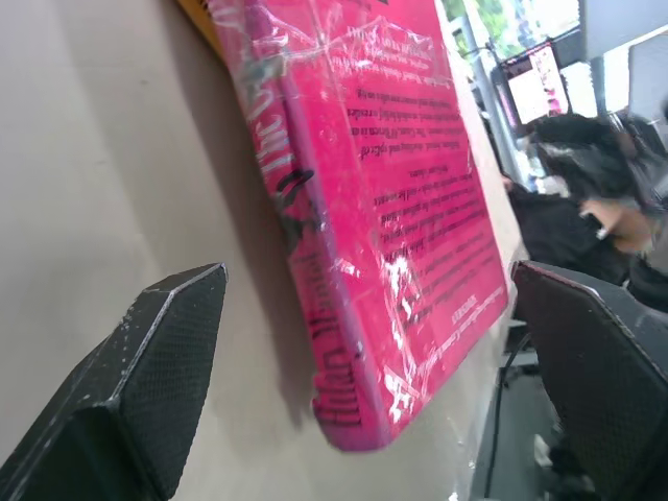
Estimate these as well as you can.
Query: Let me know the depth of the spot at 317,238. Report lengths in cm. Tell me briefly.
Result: The z-distance from the camera to the spot at 317,238 is 12.4 cm.
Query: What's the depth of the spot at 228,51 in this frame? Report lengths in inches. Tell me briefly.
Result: Seen from the camera, the spot at 228,51 lies at a depth of 5.0 in.
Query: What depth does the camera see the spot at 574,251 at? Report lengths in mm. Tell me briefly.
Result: The spot at 574,251 is at a depth of 955 mm.
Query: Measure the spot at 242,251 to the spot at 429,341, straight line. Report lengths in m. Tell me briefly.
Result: As the crow flies, the spot at 242,251 to the spot at 429,341 is 0.083 m.
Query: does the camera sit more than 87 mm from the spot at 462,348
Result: yep
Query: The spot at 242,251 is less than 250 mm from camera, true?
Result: yep
